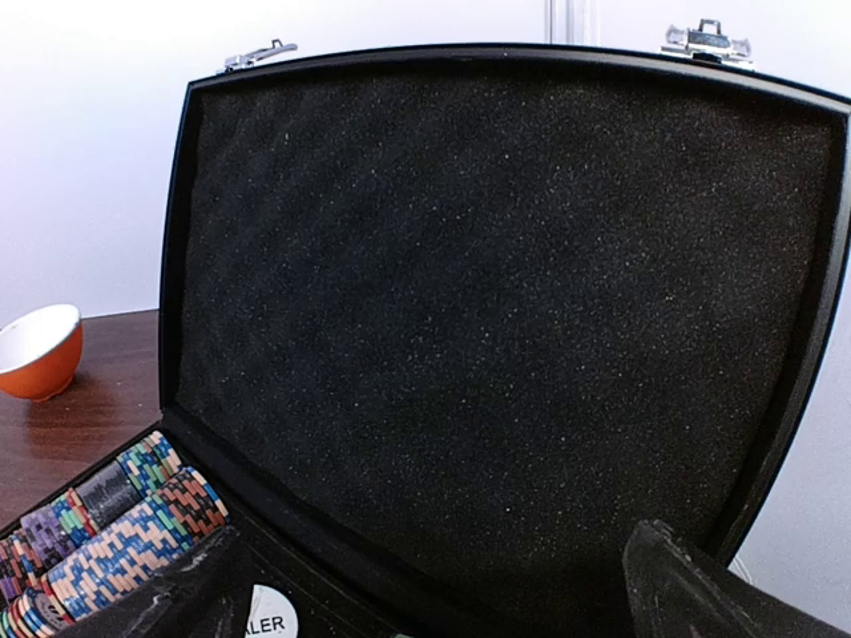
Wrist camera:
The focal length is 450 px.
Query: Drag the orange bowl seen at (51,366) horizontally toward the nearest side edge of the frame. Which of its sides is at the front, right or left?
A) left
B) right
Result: A
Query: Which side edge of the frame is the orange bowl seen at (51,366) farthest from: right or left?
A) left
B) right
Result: B
